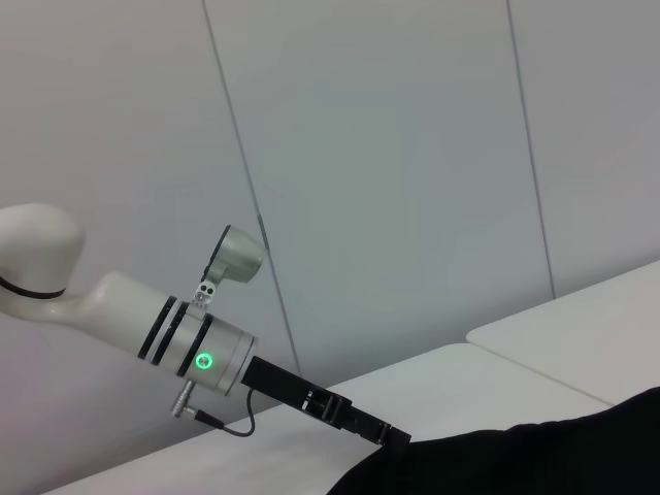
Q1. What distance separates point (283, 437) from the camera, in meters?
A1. About 0.691 m.

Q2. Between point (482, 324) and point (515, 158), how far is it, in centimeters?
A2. About 24.5 cm.

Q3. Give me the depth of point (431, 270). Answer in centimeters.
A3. About 88.1 cm.

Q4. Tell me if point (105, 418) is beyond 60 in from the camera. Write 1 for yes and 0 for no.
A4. 0

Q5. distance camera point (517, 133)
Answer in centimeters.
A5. About 88.6 cm.

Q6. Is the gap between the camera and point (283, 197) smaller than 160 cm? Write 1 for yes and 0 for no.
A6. 1

